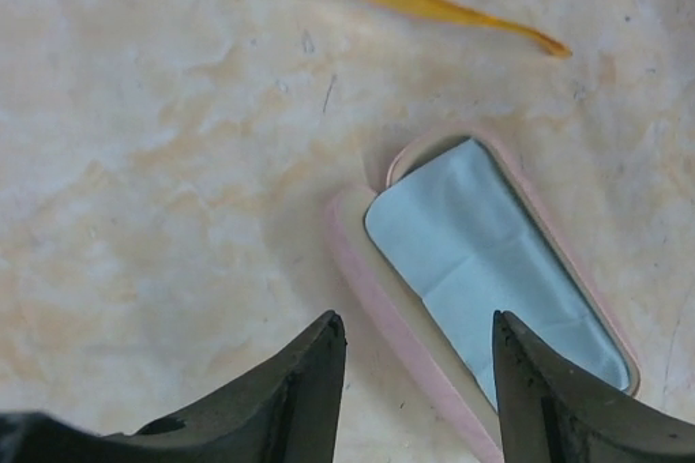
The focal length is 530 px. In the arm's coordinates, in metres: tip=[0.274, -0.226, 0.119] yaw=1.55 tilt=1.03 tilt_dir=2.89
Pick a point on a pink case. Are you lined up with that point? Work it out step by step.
Pink case: at (395, 309)
Where the gripper would land if it went straight down: (340, 324)
Offset right in the picture ≈ 0.023 m
Offset up in the picture ≈ 0.006 m
Picture right, in the arm's axes = (cos(yaw), sin(yaw)) = (cos(1.55), sin(1.55)) = (0.021, 1.000)
Picture up, in the arm's axes = (-sin(yaw), cos(yaw)) = (-1.000, 0.021)
Move = offset right · picture right + offset up · picture up = 0.023 · (0.021, 1.000) + 0.006 · (-1.000, 0.021) = (-0.006, 0.023) m
New position = tip + move = (0.274, -0.226) + (-0.006, 0.023) = (0.268, -0.203) m
Distance to move = √((-0.006)² + 0.023²) = 0.024 m
Lined up (within 0.02 m)? 0.024 ≥ 0.02, so no
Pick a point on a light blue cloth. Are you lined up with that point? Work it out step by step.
Light blue cloth: at (450, 225)
Where the gripper would land if it went straight down: (340, 324)
Offset right in the picture ≈ 0.046 m
Offset up in the picture ≈ 0.046 m
Picture right, in the arm's axes = (cos(yaw), sin(yaw)) = (cos(1.55), sin(1.55)) = (0.021, 1.000)
Picture up, in the arm's axes = (-sin(yaw), cos(yaw)) = (-1.000, 0.021)
Move = offset right · picture right + offset up · picture up = 0.046 · (0.021, 1.000) + 0.046 · (-1.000, 0.021) = (-0.045, 0.047) m
New position = tip + move = (0.274, -0.226) + (-0.045, 0.047) = (0.229, -0.179) m
Distance to move = √((-0.045)² + 0.047²) = 0.065 m
Lined up (within 0.02 m)? 0.065 ≥ 0.02, so no
